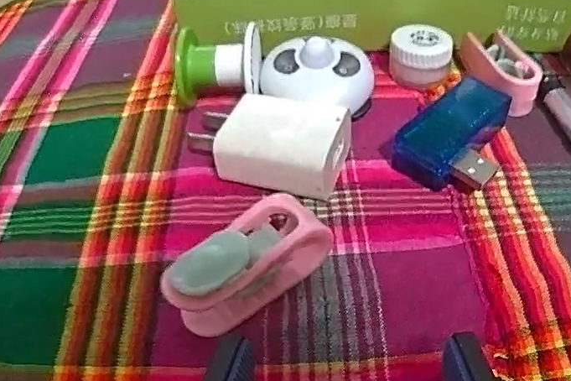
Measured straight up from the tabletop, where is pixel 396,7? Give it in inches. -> 1.0 inches
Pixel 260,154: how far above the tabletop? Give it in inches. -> 0.6 inches
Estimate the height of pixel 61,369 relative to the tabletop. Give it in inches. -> 0.0 inches
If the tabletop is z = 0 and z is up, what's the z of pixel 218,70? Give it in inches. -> 0.7 inches
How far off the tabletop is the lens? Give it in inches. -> 5.0 inches
